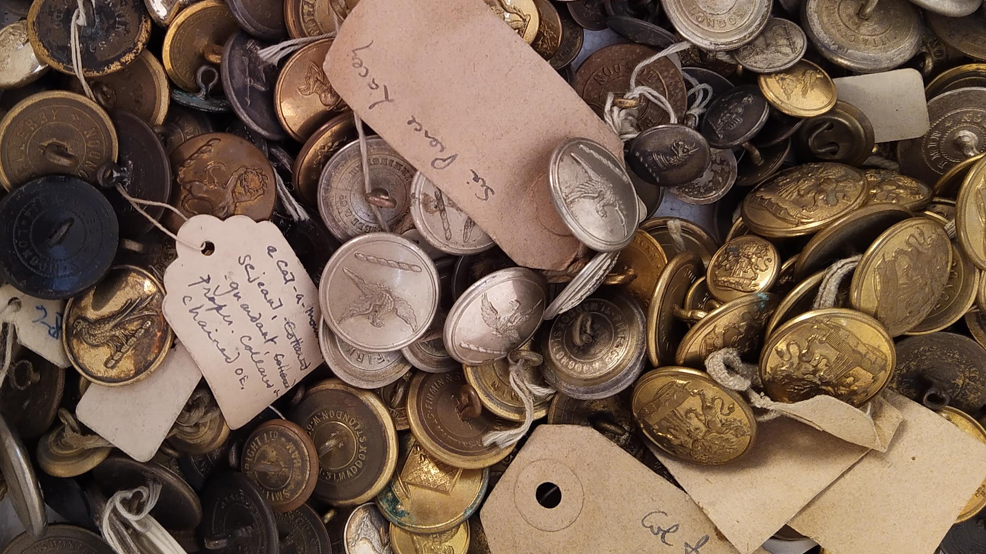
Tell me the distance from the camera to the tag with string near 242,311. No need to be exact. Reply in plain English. It's about 23 cm away.
